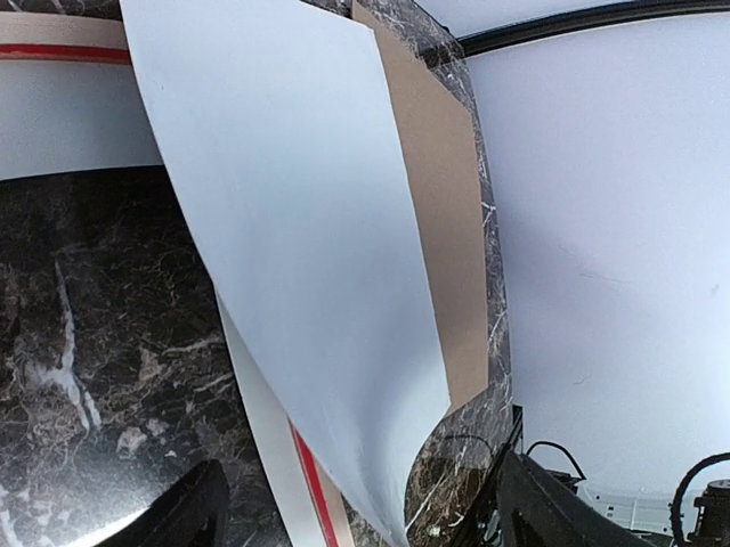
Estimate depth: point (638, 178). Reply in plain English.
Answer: The estimated depth of point (638, 178) from the camera is 0.532 meters.
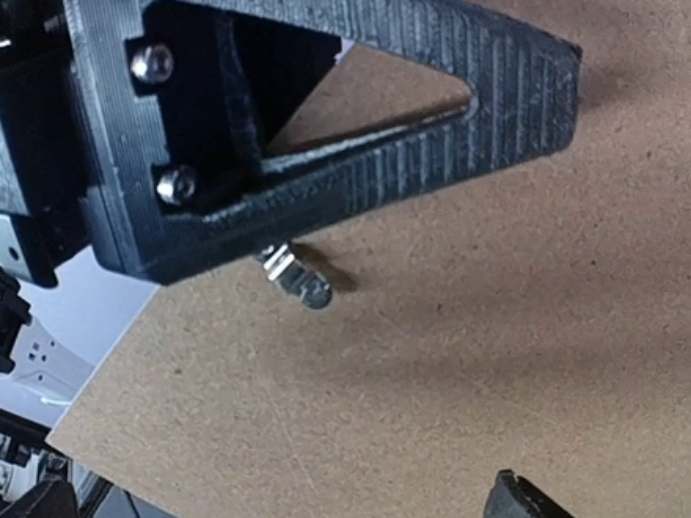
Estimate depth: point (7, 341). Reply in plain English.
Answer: The estimated depth of point (7, 341) from the camera is 0.381 meters.
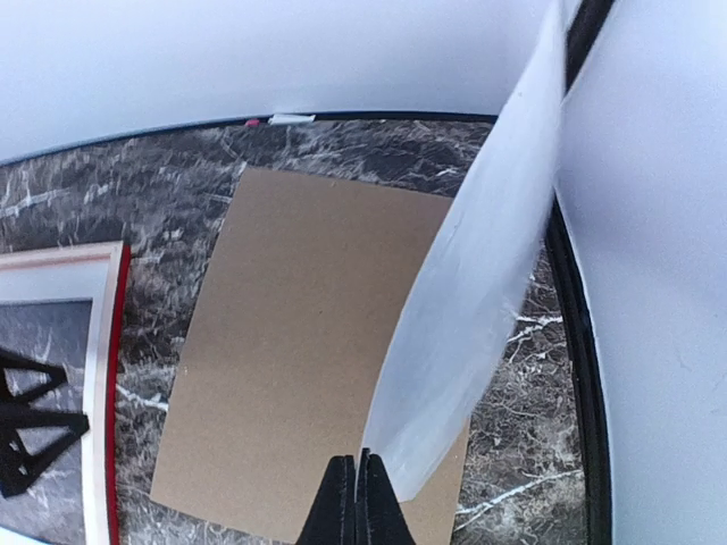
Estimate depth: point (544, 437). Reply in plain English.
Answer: The estimated depth of point (544, 437) from the camera is 0.351 meters.
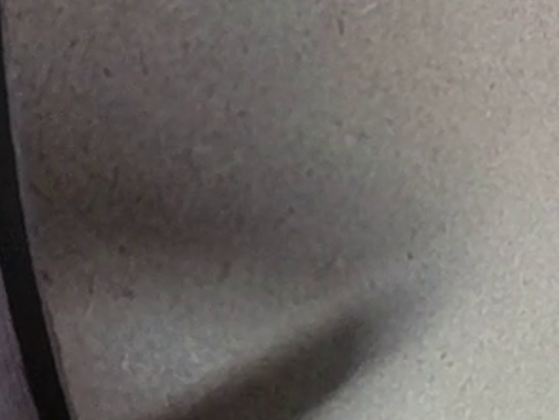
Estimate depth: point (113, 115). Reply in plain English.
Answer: The estimated depth of point (113, 115) from the camera is 0.094 meters.
